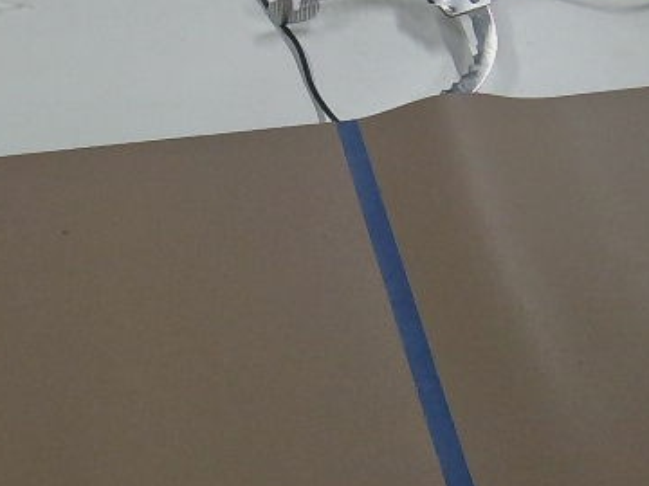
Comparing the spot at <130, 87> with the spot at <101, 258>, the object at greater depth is the spot at <130, 87>.
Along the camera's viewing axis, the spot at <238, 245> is 14 inches out.
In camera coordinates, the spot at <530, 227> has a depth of 15 inches.
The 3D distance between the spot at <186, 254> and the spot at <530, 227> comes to 6 inches.
